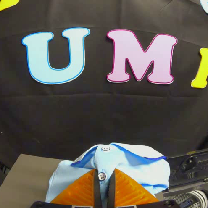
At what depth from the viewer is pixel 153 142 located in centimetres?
86.4

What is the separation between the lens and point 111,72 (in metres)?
0.662

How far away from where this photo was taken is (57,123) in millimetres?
757

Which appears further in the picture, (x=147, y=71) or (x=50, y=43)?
(x=147, y=71)

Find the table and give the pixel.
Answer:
(23, 184)

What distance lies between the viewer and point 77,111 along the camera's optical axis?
736 millimetres

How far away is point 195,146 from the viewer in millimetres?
936

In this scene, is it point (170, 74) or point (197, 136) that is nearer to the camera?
point (170, 74)

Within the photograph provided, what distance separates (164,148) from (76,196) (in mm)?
991

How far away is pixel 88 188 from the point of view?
9.2 cm

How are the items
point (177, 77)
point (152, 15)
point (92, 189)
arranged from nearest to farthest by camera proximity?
1. point (92, 189)
2. point (152, 15)
3. point (177, 77)

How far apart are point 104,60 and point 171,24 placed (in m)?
0.445

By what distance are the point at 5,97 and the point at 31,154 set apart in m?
0.509

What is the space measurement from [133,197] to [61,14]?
0.752 metres

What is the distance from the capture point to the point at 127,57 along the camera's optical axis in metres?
0.633

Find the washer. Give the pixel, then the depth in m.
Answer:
(199, 200), 0.354 m

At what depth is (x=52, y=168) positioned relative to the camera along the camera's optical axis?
298mm

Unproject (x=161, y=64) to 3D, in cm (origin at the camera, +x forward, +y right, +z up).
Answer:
(65.5, 30.3, 24.1)

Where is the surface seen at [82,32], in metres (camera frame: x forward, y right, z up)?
(0.559, -0.102, 0.388)
